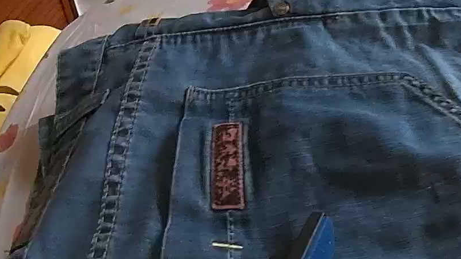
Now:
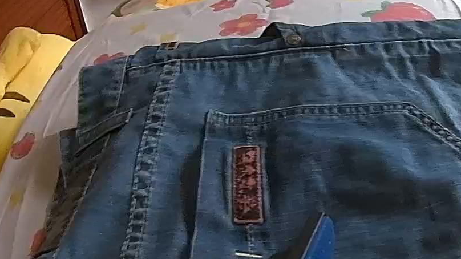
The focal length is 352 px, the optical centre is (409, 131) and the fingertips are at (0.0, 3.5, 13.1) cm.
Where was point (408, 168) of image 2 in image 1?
[407, 143]
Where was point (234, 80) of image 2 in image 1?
[217, 53]
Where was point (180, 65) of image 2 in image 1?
[160, 41]
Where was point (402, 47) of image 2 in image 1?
[399, 15]
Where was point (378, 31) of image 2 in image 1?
out of view
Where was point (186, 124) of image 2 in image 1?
[164, 102]
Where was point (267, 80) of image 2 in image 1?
[253, 52]
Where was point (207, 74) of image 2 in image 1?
[188, 49]
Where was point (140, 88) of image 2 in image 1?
[118, 67]
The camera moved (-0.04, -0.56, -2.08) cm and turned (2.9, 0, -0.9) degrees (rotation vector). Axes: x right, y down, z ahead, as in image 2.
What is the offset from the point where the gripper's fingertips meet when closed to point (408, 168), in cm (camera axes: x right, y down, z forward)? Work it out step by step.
Same point in image 1: (407, 143)
Lens distortion: small
With the camera's turn undone = (407, 143) rotated by (-2.9, 0, 0.9) degrees = (407, 161)
Disparity in y = 161 - 168 = -7 px, too small to triangulate
Depth by eye ≈ 18.1 cm
Right of the camera = (x - centre x) × depth / focal length = (408 - 409) × 18.1 / 352 = -0.1 cm
Down from the camera = (y - centre y) × depth / focal length = (168 - 131) × 18.1 / 352 = 1.9 cm
From the fingertips = (right, down, depth) - fingertips = (-0.1, 1.9, 18.1) - (0.0, 3.5, 13.1) = (-0.1, -1.6, 5.0) cm
Between the fingers? no
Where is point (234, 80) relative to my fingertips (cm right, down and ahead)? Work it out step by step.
Same point in image 1: (217, 53)
Lens distortion: too large to triangulate
Depth by eye ≈ 21.2 cm
Right of the camera ≈ -11.7 cm
Down from the camera ≈ -3.4 cm
From the fingertips = (right, down, depth) - fingertips = (-11.7, -3.4, 21.2) - (0.0, 3.5, 13.1) = (-11.7, -6.9, 8.1) cm
Between the fingers? no
